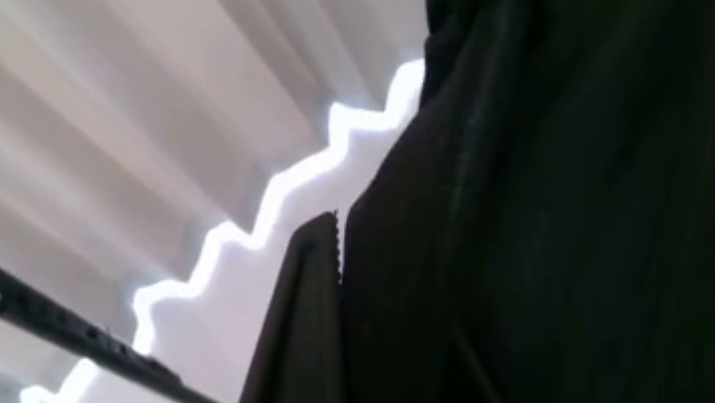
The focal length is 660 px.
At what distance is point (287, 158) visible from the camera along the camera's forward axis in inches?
60.58

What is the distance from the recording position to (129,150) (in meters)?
1.300

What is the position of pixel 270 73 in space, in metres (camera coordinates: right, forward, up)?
(-0.189, 1.412, 0.271)

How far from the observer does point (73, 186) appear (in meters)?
1.257

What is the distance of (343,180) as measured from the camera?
4.769 feet

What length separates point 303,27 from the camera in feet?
4.644

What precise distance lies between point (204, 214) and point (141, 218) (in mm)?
147

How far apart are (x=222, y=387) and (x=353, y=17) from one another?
830 mm

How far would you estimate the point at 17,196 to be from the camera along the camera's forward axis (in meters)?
1.200

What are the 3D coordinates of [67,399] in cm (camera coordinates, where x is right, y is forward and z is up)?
(-64.3, 135.8, -43.9)

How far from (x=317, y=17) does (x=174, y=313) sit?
71.0 cm

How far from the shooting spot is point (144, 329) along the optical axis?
1.415 m

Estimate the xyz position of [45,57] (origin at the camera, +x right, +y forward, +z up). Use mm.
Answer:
(-541, 1099, 250)

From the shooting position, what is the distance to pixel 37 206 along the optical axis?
4.058ft

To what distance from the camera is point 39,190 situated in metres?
1.219
